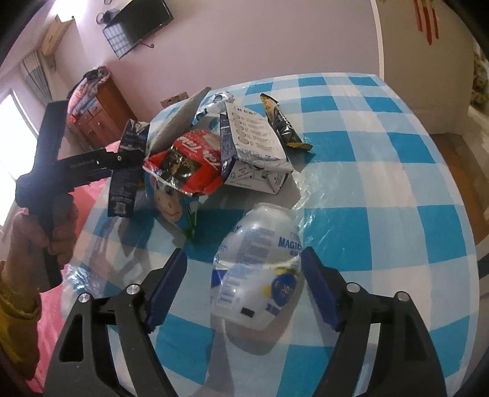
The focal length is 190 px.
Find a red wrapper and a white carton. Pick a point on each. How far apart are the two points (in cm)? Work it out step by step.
Red wrapper: at (189, 165), depth ~ 15.4 cm
White carton: at (253, 159), depth ~ 15.3 cm
Offset in the image plane ~ 5.5 cm
Depth offset = 15.4 - 15.3 = 0.1 cm
Straight-line distance = sqrt(offset in the image plane**2 + depth offset**2) = sqrt(5.5**2 + 0.1**2) = 5.5 cm
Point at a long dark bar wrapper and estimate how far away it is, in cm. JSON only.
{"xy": [277, 120], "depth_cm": 21.5}
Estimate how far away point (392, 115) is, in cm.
19.6
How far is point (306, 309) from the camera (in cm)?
11.3
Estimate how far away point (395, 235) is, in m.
0.117
